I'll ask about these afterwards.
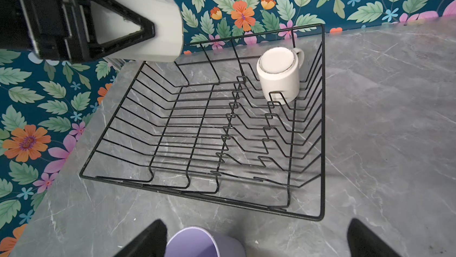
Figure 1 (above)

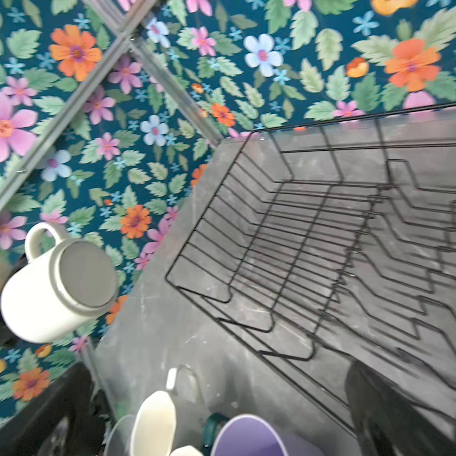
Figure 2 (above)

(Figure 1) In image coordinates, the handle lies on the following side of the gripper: right.
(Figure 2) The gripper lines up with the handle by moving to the left.
